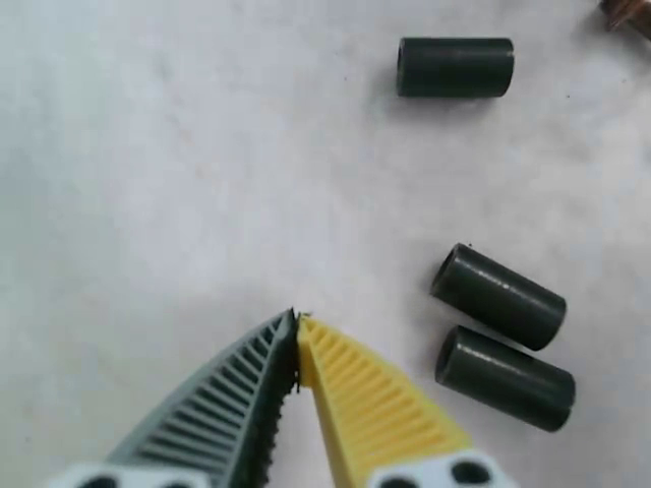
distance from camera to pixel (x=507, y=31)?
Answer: 6.5 inches
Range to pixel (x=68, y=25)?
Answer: 6.8 inches
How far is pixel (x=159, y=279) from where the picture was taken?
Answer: 5.9 inches
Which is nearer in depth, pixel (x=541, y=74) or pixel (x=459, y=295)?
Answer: Pixel (x=459, y=295)
